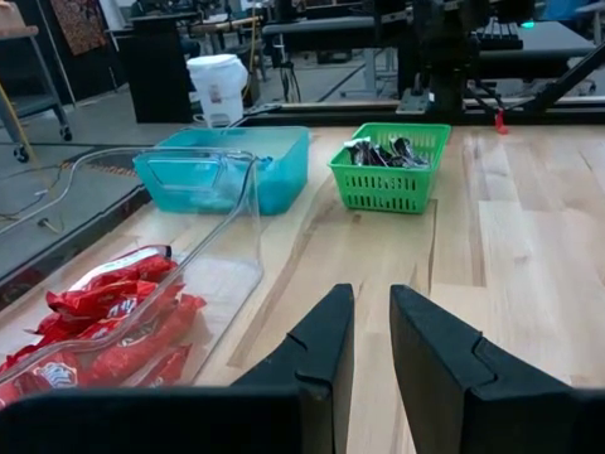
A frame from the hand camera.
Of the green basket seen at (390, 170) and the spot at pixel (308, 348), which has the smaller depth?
Of the green basket seen at (390, 170) and the spot at pixel (308, 348), the lower depth value goes to the spot at pixel (308, 348).
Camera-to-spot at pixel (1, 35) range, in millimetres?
Seen from the camera, the spot at pixel (1, 35) lies at a depth of 3441 mm.
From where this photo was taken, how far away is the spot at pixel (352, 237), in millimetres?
Measured from the camera, the spot at pixel (352, 237) is 407 mm away.
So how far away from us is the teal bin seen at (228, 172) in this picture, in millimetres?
The image puts the teal bin seen at (228, 172) at a depth of 449 mm.
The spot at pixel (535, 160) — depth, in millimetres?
Measured from the camera, the spot at pixel (535, 160) is 510 mm away.
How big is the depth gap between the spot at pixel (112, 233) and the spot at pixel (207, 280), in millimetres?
Relative to the camera, the spot at pixel (112, 233) is deeper than the spot at pixel (207, 280) by 104 mm.
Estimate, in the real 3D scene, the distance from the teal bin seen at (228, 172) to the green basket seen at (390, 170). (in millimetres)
Measured point to point, the teal bin seen at (228, 172) and the green basket seen at (390, 170) are 173 mm apart.
